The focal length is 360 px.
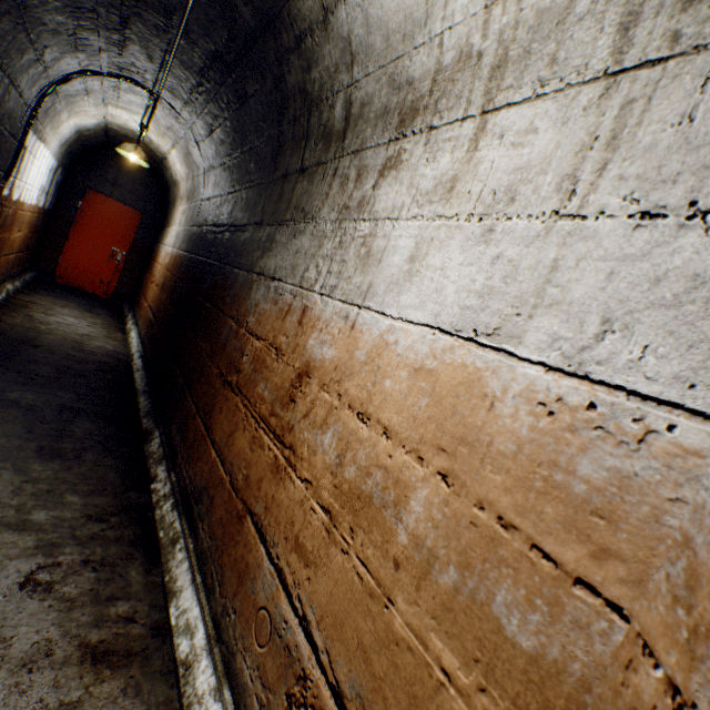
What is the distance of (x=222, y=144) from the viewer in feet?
11.7

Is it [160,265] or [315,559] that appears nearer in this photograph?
[315,559]

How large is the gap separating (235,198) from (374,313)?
8.54 feet

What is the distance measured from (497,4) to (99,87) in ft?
15.9

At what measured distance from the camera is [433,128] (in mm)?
1253

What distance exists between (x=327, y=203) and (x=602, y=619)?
1.76 meters

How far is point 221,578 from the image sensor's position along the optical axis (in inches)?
59.8

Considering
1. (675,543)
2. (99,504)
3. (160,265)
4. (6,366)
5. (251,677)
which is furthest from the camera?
(160,265)

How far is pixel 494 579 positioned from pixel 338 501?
1.69 feet

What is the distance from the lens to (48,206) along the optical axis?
621 centimetres

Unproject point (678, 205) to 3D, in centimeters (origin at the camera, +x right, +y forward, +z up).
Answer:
(60, 65, 27)

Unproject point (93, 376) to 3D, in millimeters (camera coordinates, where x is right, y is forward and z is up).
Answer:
(-2753, 3740, -228)

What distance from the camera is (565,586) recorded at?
0.62 meters

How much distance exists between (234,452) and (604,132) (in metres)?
1.80

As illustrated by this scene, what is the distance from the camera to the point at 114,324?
616 cm

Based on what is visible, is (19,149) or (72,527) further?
(19,149)

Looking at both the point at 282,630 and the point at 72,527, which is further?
the point at 72,527

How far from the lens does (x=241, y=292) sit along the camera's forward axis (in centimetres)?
238

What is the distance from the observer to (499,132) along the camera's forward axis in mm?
1021

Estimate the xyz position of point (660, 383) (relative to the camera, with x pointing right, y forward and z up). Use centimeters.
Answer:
(52, 60, -5)

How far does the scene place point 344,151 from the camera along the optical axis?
1.74 meters

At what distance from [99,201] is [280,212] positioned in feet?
24.8

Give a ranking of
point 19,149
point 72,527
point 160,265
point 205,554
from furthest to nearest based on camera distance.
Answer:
point 160,265 > point 19,149 > point 72,527 > point 205,554
